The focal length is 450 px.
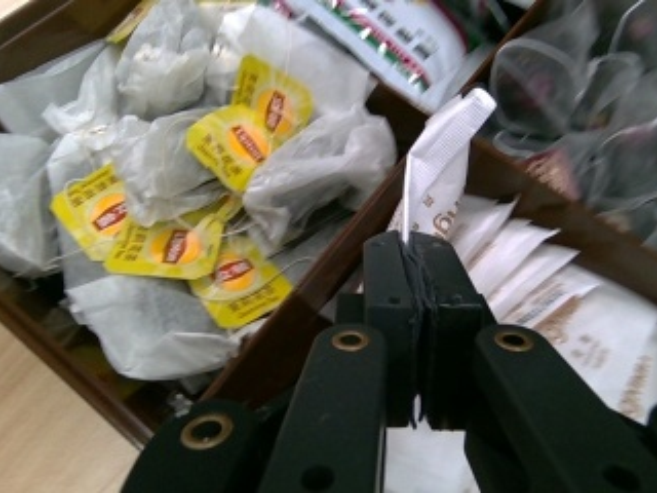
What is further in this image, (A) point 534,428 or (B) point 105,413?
(B) point 105,413

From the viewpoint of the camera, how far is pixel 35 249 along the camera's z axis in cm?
14.3

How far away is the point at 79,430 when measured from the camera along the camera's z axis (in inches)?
6.41

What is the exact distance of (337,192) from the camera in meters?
0.150

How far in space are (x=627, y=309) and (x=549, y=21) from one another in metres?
0.115

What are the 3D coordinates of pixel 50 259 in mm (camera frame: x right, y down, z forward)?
(-88, 4, 149)

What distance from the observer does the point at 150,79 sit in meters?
0.146

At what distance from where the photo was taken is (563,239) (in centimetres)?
14.6

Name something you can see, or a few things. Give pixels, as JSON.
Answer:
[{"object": "white paper sachet", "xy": [440, 155]}]

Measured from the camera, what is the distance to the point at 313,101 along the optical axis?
0.495 feet

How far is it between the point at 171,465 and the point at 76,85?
6.31 inches

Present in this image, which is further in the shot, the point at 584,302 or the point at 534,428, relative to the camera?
the point at 584,302

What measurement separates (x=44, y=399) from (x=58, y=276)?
0.159 feet

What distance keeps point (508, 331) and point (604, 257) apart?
96 millimetres

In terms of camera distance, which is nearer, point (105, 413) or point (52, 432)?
point (105, 413)

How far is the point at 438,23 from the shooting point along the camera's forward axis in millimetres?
180

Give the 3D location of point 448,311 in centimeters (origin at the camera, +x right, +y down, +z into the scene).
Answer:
(2.1, 1.1, 7.5)

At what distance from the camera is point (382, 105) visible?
0.155 metres
